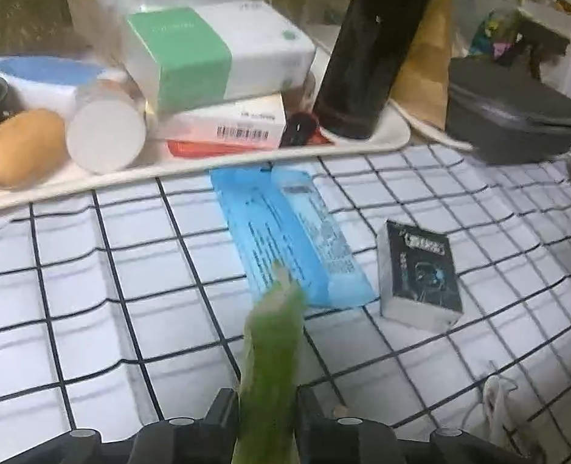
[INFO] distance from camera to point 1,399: 179mm
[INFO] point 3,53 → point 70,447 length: 401mm
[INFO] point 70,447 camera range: 80mm
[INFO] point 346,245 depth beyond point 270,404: 167mm
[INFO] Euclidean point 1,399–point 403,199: 330mm
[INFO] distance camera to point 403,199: 377mm
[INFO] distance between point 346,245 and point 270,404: 178mm
